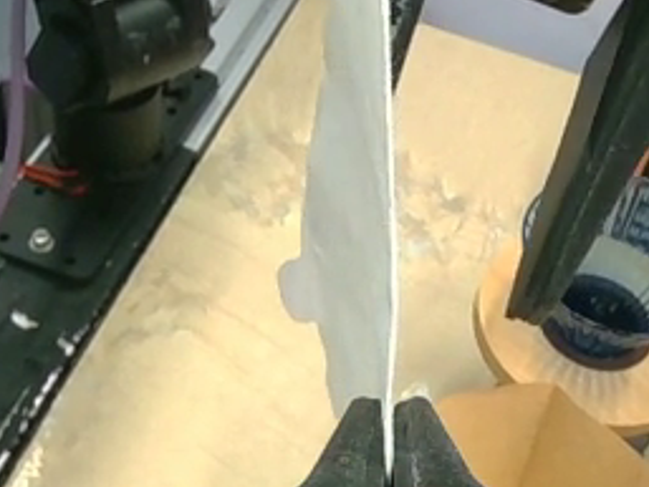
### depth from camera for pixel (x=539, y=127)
That's 72.4 cm.

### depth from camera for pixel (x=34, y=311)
That's 55.7 cm.

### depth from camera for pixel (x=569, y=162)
That's 19.3 cm.

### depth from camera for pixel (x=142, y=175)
That's 62.2 cm.

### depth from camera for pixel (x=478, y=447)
That's 34.8 cm.

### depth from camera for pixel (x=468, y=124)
That's 71.6 cm.

